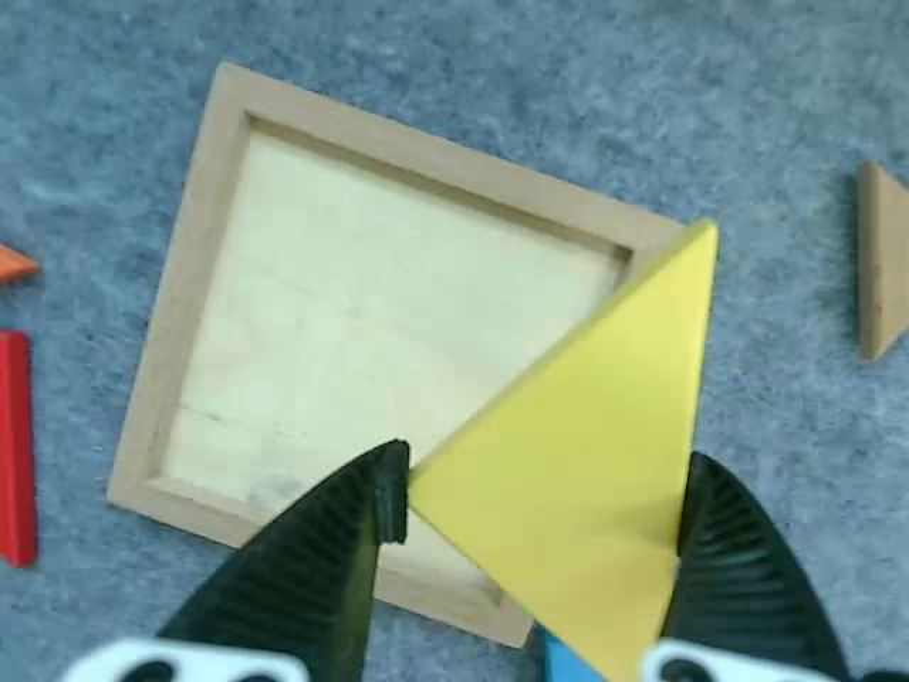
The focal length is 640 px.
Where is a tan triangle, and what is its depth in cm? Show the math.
Position in the image: (879, 279)
Opposite edges: (882, 169), (882, 353)
Size in the image = 353 − 169 = 184 px
Actual size ≈ 4.4 cm
Depth = focal length × actual size / size in the image = 640 × 4.4 / 184 = 15.3 cm
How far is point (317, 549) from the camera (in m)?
0.094
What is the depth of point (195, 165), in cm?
15.9
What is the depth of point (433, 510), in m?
0.119
